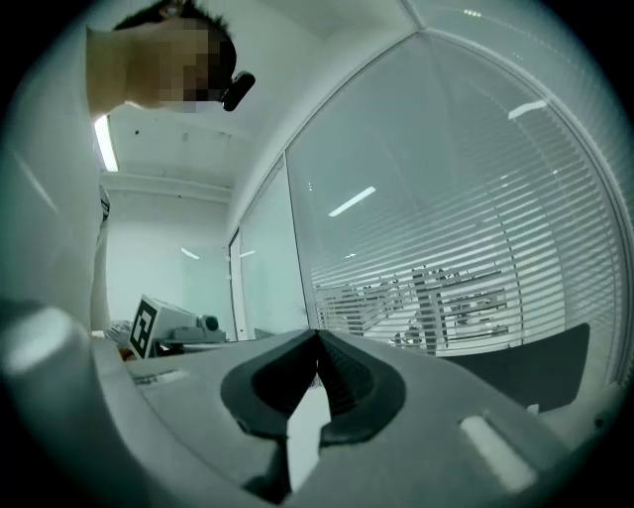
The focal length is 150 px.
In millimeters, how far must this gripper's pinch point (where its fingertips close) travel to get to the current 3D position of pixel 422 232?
437

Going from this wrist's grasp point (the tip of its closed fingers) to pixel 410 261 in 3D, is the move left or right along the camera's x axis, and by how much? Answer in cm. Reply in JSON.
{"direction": "right", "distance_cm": 28.6}

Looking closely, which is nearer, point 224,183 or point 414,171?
point 414,171

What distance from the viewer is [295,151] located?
3.091ft

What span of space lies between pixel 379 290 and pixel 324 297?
0.881 feet

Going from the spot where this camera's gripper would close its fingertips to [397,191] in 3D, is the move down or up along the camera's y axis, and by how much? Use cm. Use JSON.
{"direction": "up", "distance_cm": 25.6}

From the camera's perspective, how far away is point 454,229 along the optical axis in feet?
1.058

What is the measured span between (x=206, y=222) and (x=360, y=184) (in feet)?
9.433

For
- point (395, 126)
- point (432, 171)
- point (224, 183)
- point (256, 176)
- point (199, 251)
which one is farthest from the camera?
point (224, 183)

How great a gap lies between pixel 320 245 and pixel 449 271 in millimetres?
515

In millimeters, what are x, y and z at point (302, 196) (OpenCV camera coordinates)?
(-93, -322, 832)

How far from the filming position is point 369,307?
0.504m

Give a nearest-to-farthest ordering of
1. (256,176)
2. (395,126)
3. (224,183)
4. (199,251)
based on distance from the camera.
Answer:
(395,126) → (256,176) → (199,251) → (224,183)

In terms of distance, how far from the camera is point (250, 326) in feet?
4.512

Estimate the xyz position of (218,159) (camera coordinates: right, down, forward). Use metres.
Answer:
(-1.707, -1.589, 2.022)

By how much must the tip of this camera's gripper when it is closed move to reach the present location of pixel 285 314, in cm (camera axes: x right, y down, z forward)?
(-20.1, 33.3, 78.5)

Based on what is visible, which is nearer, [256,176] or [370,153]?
[370,153]

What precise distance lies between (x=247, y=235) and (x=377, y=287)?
1.471 m

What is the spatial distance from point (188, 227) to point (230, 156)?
4.690ft

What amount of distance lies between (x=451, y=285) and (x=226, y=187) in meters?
3.426

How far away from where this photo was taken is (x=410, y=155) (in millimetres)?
404

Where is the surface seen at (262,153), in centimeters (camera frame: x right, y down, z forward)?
(-63.1, -110.4, 142.8)

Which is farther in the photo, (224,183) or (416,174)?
(224,183)

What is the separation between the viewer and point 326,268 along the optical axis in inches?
26.20

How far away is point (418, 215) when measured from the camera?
0.398 metres

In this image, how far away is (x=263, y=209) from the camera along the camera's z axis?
4.119 feet

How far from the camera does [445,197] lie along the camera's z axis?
0.337 meters
